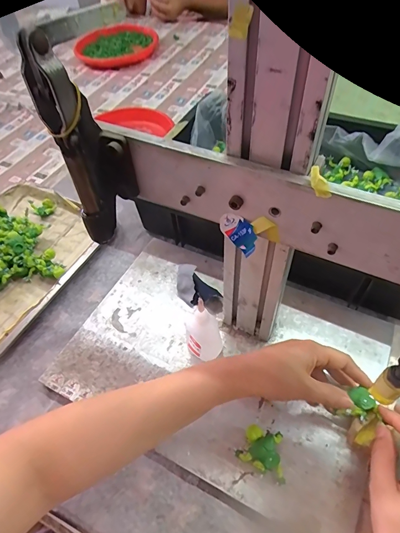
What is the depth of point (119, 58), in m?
0.954
